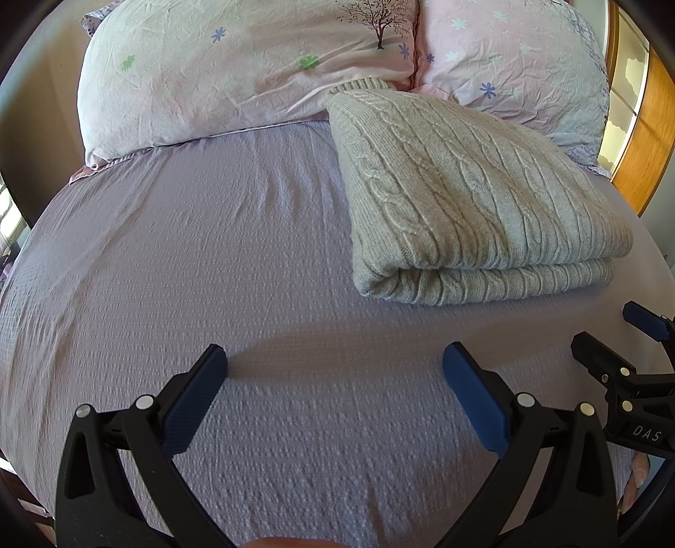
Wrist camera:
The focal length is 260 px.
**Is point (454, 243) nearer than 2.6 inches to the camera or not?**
no

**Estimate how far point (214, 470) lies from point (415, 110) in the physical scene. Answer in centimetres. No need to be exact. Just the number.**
25

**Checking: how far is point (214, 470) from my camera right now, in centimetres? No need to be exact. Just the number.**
8

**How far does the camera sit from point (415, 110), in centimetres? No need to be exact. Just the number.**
15

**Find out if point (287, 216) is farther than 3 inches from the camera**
yes

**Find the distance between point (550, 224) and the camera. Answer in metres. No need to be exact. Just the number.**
0.12

